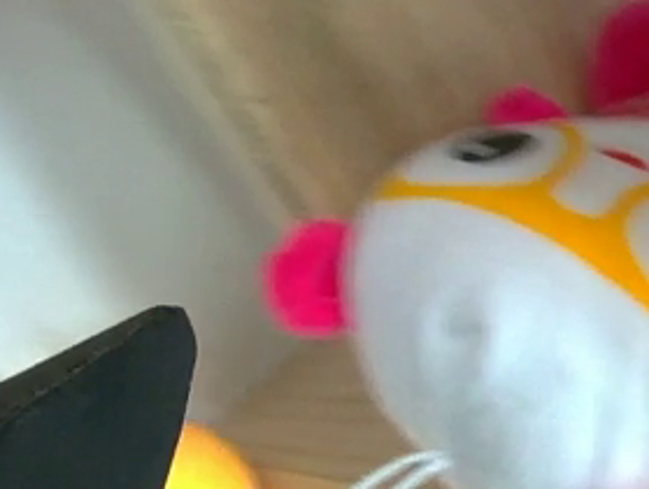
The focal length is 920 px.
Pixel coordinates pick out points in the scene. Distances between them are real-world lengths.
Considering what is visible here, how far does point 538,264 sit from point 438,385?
0.112 feet

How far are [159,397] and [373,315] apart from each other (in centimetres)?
8.3

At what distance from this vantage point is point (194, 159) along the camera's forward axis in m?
0.474

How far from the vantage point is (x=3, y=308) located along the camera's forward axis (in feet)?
1.380

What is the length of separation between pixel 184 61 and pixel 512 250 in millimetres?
105

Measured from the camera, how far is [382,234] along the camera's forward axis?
217 mm

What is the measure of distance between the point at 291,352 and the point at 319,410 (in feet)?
0.297

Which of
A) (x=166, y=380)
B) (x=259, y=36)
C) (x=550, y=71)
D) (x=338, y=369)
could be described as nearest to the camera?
(x=166, y=380)

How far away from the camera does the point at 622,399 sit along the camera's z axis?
184 mm

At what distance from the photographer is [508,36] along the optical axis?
0.304 metres

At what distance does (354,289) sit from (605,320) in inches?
2.51

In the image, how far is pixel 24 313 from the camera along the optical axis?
42.5 cm

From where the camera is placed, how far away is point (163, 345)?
142 mm

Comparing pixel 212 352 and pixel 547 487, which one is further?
pixel 212 352

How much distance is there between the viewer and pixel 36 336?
1.400 feet

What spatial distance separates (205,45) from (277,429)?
0.714 ft

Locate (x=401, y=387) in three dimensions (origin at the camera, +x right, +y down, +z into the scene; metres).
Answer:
(0.018, 0.032, 0.209)

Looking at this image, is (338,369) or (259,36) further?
(338,369)

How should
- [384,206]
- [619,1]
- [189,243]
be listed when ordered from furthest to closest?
[189,243] > [619,1] > [384,206]

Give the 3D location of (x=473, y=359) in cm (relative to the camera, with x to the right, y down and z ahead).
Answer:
(3.1, 2.4, 19.2)

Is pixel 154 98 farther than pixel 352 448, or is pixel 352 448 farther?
pixel 154 98

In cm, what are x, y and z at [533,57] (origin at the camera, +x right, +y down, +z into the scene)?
(7.2, -6.5, 30.9)

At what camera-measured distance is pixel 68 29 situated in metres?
0.446
